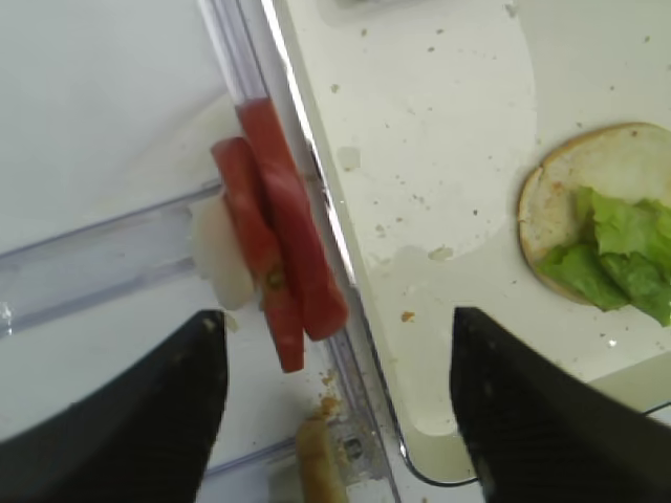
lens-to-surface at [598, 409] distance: 2.9 in
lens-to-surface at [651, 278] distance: 8.9 in
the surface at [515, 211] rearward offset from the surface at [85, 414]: 6.8 in
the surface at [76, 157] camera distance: 8.3 in
